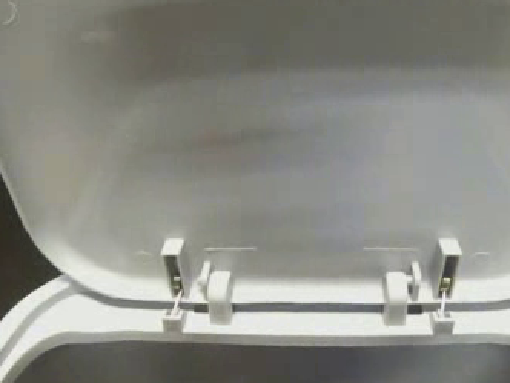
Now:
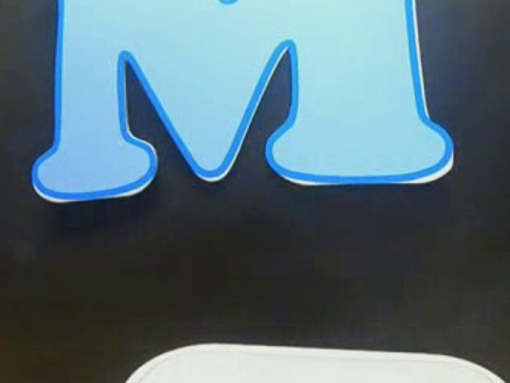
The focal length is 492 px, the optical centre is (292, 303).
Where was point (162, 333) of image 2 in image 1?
hidden
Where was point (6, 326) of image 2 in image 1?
out of view
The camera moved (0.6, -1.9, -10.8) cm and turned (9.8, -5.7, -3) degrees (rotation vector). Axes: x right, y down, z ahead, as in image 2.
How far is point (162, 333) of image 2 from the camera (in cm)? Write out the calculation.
In image 1: hidden, so can't triangulate
Estimated depth ≈ 49.5 cm
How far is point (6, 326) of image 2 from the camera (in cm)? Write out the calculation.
In image 1: out of view, so can't triangulate
Estimated depth ≈ 50.4 cm
